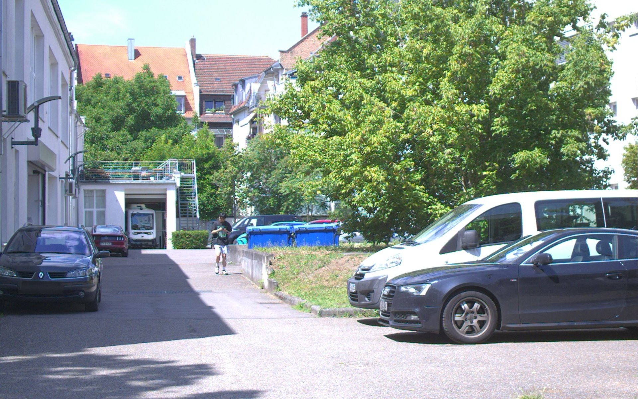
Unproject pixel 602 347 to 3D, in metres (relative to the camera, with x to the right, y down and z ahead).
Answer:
(3.36, 1.78, 13.39)

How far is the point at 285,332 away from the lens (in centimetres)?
1575

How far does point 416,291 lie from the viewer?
1353 cm

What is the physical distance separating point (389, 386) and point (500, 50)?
15316 mm

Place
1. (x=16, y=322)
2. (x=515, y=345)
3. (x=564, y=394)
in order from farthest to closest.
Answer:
1. (x=16, y=322)
2. (x=515, y=345)
3. (x=564, y=394)

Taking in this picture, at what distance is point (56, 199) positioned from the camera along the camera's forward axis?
37.2 m

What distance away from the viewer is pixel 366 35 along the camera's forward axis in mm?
27505

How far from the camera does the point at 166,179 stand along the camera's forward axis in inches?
3041

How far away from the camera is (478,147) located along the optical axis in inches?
931

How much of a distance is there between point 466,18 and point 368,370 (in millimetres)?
15492

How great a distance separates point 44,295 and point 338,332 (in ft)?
17.1

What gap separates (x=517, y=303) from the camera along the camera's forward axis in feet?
43.5

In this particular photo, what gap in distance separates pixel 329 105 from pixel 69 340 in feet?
47.2

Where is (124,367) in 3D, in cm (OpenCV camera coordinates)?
(-193, 171, 1139)

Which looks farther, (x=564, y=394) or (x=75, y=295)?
(x=75, y=295)

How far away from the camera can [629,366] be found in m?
11.3

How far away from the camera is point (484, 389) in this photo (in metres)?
9.66

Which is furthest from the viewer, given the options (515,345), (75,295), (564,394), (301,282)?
(301,282)

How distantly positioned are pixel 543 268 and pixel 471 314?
1.04m

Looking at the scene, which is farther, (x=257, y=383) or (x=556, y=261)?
(x=556, y=261)

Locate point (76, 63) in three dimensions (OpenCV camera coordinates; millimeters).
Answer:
(-9836, -5374, 46622)

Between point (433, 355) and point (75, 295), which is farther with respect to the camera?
point (75, 295)

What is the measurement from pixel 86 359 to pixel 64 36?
2952 centimetres
